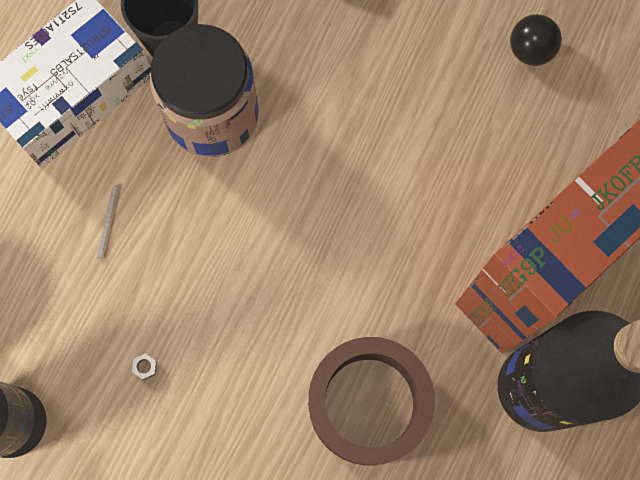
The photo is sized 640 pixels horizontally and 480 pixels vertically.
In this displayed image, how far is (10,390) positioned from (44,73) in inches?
10.74

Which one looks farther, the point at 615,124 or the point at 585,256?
the point at 615,124

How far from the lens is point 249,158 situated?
960 mm

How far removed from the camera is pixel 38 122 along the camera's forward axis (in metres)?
0.901

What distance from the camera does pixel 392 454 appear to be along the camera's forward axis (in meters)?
0.856

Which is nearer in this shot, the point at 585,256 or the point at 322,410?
the point at 585,256

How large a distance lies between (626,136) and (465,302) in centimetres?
21.7

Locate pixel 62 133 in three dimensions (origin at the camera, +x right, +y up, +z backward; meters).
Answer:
(-0.225, 0.093, -0.930)

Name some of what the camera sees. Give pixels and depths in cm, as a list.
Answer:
- nut (139, 361): 91.3 cm

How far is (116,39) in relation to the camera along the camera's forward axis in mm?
918

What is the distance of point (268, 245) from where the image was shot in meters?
0.943

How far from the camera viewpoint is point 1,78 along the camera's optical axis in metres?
0.910

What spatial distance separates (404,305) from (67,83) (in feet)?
1.142

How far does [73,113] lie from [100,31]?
75 mm

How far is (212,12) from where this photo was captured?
0.991 meters

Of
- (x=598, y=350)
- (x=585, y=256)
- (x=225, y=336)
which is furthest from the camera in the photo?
(x=225, y=336)

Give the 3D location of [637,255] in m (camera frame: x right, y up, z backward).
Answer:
(0.281, -0.014, -0.942)

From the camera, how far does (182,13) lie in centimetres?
96.7
